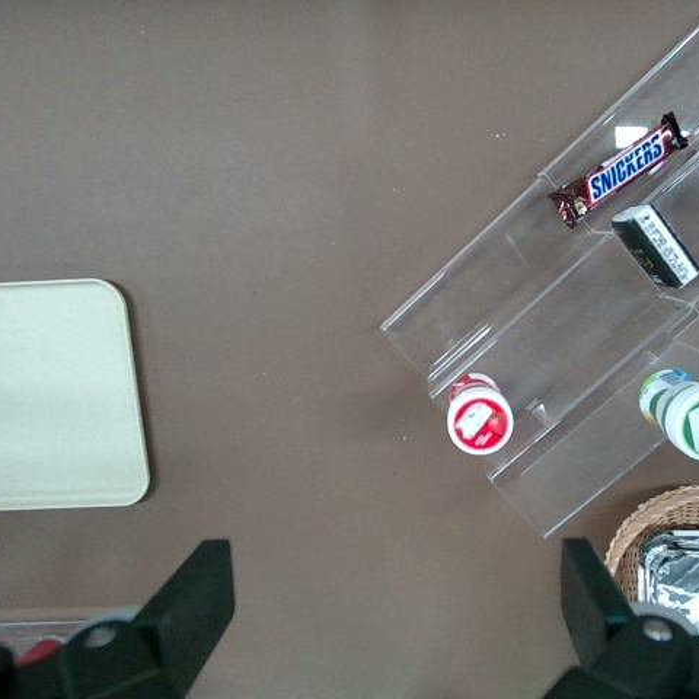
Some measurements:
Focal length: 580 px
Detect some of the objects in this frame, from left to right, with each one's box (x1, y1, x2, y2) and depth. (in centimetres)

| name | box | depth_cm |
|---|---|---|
| white red container | [447, 373, 514, 456] | 44.7 |
| chocolate candy bar | [549, 112, 687, 229] | 51.7 |
| chocolate candy bar | [612, 205, 699, 288] | 43.4 |

